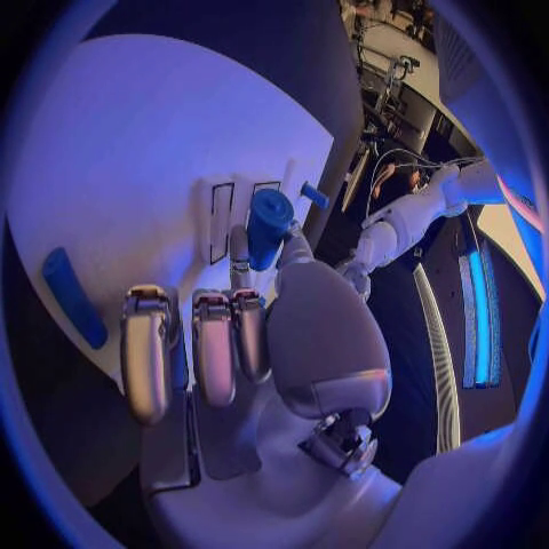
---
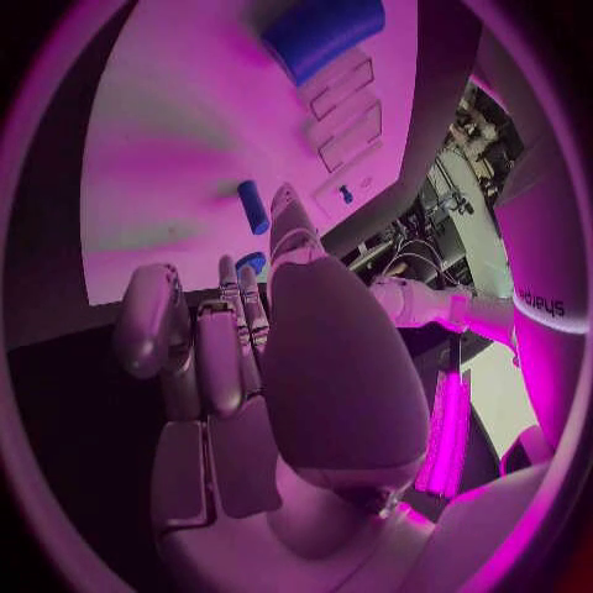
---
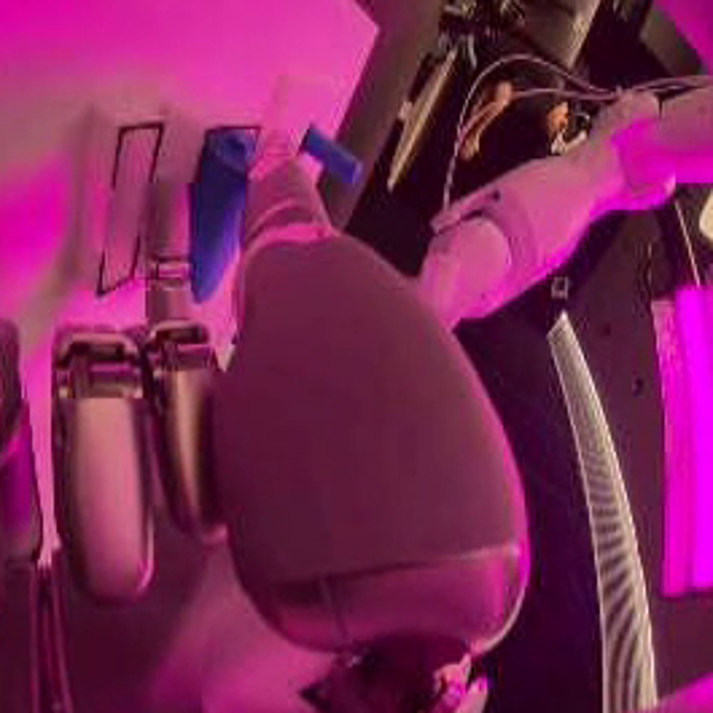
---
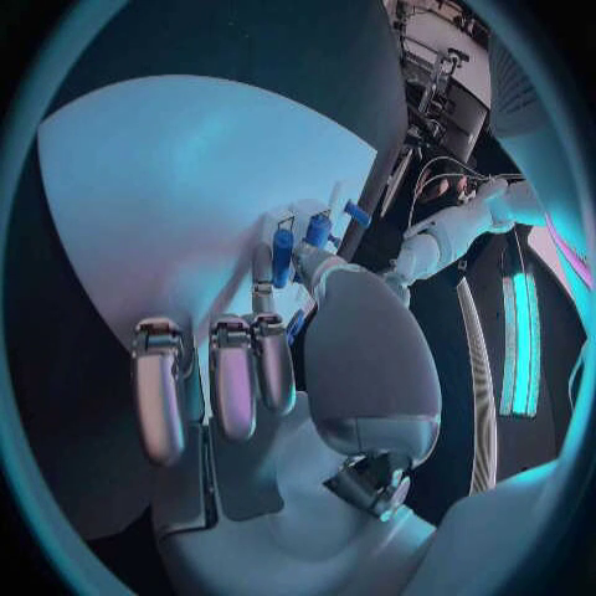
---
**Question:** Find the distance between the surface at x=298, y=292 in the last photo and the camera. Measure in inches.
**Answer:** 11.3 inches

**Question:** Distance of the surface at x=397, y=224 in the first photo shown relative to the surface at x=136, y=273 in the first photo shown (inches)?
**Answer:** 19.2 inches

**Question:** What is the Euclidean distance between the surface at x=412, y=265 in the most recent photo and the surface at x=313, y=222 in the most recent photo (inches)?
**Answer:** 13.6 inches

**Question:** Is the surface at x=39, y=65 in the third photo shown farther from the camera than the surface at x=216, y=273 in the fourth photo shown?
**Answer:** no

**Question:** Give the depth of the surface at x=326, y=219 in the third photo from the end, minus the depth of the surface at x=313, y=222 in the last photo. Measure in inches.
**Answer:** 6.0 inches

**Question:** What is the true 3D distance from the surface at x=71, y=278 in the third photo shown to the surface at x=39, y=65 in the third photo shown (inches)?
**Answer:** 2.6 inches

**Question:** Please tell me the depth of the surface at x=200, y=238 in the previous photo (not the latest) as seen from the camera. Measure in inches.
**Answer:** 4.9 inches

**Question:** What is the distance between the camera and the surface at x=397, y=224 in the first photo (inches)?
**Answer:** 12.2 inches

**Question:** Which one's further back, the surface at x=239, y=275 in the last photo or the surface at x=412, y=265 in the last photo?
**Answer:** the surface at x=412, y=265 in the last photo

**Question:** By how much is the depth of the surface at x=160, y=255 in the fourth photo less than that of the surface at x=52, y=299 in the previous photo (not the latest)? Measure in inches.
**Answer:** 1.1 inches

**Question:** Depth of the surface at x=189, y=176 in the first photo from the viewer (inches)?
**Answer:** 3.2 inches

